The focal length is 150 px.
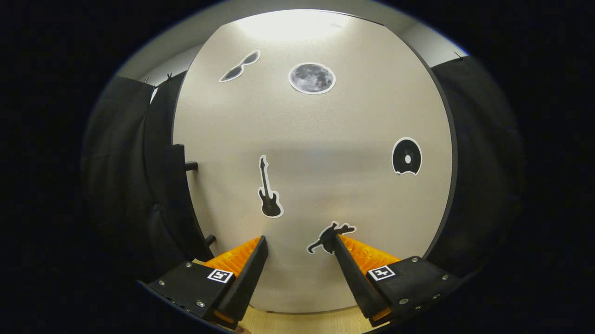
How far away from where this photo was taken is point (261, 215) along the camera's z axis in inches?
5.24

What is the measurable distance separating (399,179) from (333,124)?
0.301 ft

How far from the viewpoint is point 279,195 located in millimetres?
130

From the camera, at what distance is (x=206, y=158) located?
129 millimetres

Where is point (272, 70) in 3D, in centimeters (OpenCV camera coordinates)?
(-2.7, -11.8, 11.9)

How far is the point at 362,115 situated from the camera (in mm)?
121

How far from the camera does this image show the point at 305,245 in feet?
0.443

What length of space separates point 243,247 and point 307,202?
75mm

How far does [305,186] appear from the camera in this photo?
0.423 ft

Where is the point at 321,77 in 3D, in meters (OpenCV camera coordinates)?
(0.023, -0.105, 0.118)

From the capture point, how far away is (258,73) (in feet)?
0.393

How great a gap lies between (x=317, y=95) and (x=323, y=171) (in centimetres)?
8.0

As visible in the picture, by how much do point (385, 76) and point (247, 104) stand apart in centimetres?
15.7

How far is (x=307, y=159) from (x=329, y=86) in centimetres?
8.4

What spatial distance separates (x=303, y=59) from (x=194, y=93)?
0.453 ft

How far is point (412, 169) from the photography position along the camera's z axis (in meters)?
0.125

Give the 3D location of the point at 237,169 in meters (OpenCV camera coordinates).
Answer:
(-0.057, -0.001, 0.129)

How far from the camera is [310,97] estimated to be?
0.121 metres
